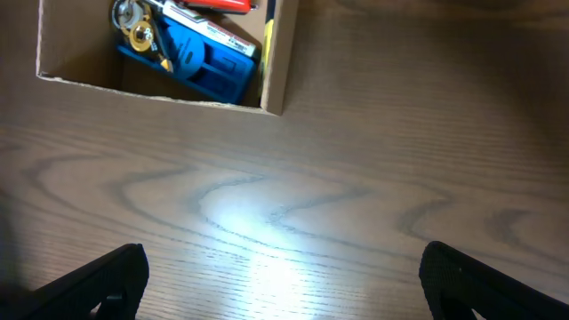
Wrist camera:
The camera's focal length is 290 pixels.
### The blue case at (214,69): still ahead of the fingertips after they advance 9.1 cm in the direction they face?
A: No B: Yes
B

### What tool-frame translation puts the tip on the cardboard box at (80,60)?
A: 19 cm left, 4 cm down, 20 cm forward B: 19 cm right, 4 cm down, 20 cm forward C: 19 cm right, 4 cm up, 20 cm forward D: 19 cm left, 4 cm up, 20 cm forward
D

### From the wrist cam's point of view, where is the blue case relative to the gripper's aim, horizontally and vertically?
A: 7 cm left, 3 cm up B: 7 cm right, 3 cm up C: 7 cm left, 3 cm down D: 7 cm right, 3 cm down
A

